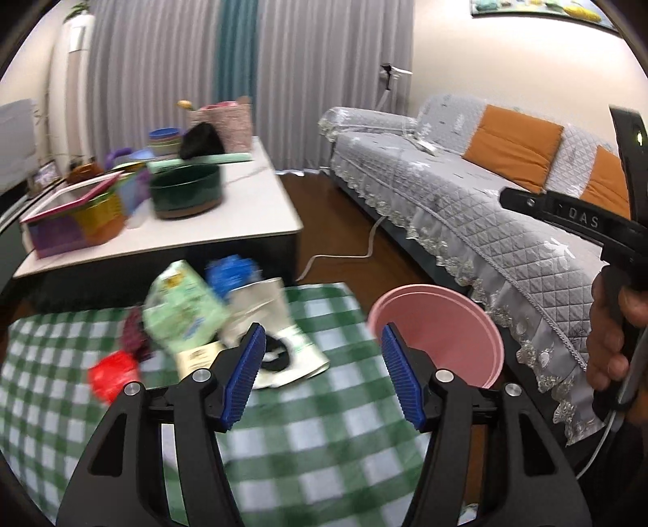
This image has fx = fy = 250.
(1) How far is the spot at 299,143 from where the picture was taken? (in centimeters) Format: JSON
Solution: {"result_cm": 197.7}
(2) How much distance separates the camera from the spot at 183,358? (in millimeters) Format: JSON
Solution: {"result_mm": 234}
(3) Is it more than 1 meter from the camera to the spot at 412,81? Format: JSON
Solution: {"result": true}
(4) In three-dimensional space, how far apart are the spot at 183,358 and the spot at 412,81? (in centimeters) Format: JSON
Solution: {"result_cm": 256.3}
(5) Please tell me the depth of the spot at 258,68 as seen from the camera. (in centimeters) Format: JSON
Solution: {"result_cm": 146.5}
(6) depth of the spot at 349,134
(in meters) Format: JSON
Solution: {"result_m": 1.405}
